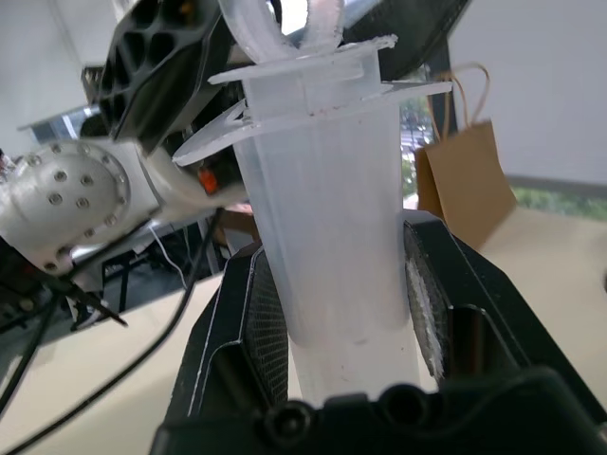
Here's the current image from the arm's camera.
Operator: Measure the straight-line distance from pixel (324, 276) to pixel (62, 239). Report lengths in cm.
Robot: Around 16.5 centimeters, point to point.
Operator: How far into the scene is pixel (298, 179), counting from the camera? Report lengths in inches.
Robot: Looks like 3.1 inches.
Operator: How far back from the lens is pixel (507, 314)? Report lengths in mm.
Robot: That's 62 millimeters.
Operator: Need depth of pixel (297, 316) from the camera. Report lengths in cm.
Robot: Its depth is about 9.2 centimeters.
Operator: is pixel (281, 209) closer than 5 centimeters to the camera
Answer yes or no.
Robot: no
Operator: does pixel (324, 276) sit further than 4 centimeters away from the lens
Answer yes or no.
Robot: yes
